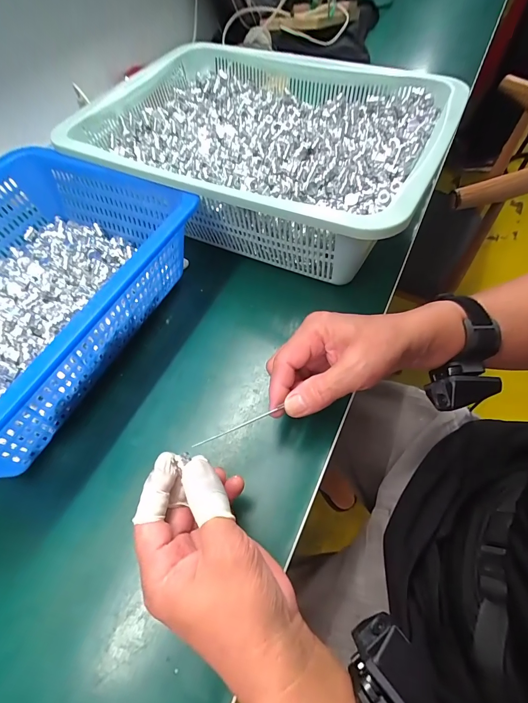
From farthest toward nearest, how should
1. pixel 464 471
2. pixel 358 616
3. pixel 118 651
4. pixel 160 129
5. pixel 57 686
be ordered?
pixel 160 129, pixel 464 471, pixel 358 616, pixel 118 651, pixel 57 686

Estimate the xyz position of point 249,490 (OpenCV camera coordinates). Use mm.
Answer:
(-13, 121, 297)

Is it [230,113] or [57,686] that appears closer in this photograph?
[57,686]

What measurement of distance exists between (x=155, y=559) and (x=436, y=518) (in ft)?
1.125

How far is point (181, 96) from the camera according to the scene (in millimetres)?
541

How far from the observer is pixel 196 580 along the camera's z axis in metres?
0.197

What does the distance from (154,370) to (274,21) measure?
2.851ft

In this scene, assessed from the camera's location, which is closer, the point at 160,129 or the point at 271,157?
the point at 271,157

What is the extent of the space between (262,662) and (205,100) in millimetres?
687

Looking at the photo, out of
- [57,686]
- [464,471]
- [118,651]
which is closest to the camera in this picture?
[57,686]

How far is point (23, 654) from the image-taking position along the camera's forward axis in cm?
29.1

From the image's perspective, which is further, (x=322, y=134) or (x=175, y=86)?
(x=175, y=86)

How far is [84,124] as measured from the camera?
42.7 centimetres

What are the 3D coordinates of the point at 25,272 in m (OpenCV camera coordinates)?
(-0.269, -0.089, 0.385)

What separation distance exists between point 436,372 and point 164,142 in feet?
1.527

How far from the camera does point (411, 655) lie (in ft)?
1.081

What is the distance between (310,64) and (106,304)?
509 millimetres

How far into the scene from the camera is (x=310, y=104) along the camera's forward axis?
0.526 metres

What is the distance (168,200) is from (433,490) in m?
0.463

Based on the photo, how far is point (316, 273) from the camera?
40.5 centimetres

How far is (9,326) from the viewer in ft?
1.037

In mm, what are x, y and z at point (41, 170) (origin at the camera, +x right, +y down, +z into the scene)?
(-277, -224, 426)

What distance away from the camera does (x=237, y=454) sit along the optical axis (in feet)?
1.018
